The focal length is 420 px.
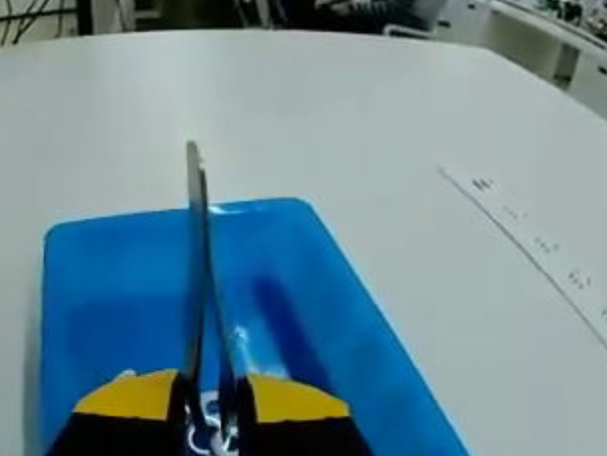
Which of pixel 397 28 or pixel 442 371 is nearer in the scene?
pixel 442 371

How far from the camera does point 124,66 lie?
0.44 metres

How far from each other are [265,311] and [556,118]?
61.6 centimetres

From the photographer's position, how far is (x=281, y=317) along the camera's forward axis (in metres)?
0.21

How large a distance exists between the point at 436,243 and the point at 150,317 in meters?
0.19

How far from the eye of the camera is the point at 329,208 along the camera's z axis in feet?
0.95

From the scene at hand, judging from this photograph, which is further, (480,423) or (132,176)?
(132,176)

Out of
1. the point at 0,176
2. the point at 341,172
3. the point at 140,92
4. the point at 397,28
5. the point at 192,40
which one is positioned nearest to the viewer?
the point at 0,176

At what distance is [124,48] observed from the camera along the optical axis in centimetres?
50.3

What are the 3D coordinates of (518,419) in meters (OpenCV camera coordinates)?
(0.115, 0.099, 0.181)

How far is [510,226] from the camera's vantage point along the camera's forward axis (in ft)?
1.03

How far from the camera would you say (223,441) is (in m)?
0.15

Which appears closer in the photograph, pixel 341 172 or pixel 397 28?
pixel 341 172

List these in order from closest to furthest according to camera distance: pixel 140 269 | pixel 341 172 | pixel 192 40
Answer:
1. pixel 140 269
2. pixel 341 172
3. pixel 192 40

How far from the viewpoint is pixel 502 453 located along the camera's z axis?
0.17m

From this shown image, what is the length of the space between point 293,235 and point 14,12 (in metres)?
4.46

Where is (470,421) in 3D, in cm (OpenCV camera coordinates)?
(8.5, 9.3, 17.9)

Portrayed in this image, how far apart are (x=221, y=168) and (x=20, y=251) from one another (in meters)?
0.16

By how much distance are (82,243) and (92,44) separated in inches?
18.93

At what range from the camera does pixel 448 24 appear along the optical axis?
2.81 m

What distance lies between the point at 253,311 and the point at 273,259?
28mm

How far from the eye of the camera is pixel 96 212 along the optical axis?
0.796ft

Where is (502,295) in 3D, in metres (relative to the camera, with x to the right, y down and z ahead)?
(0.131, 0.045, 0.251)
